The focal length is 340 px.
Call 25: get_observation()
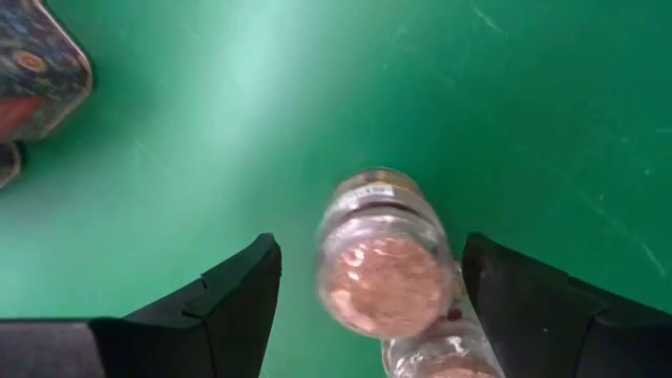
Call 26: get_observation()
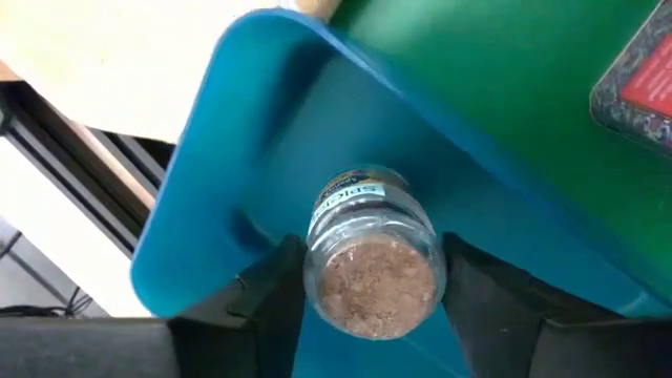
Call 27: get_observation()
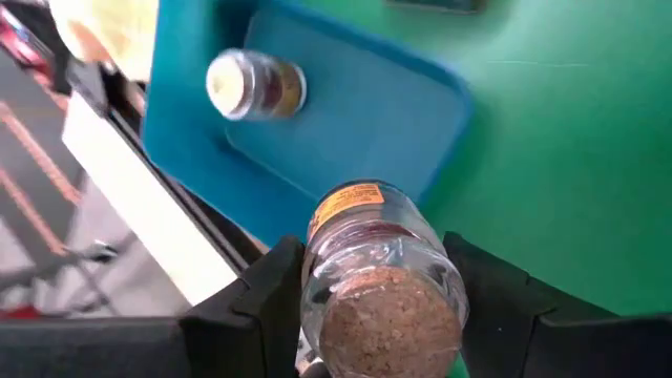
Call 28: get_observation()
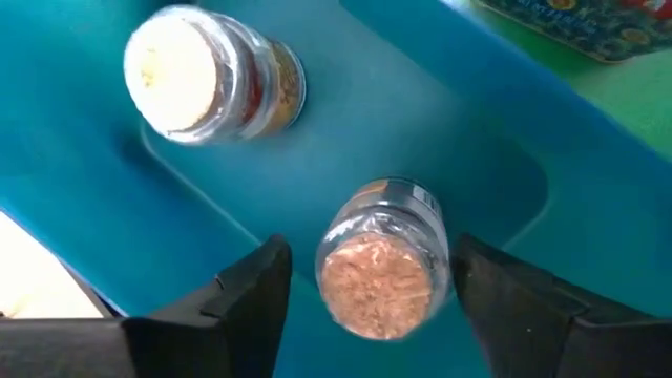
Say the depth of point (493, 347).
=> Approx. 0.081 m.
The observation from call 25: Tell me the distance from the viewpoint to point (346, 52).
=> Approx. 0.111 m.
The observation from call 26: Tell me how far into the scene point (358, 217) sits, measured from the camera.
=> Approx. 0.091 m.
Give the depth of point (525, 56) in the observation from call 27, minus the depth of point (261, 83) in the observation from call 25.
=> 0.046 m.
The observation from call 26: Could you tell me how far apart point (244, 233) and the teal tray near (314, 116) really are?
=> Approx. 0.072 m.
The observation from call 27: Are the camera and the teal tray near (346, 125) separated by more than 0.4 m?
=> No.
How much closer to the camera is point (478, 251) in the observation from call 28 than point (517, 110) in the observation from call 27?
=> 0.079 m.
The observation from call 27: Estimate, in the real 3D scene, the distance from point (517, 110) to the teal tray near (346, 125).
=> Approx. 0.098 m.
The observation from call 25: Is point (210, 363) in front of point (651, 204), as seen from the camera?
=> Yes.
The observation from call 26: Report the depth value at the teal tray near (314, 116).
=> Approx. 0.143 m.
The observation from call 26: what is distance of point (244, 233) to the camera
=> Approx. 0.173 m.
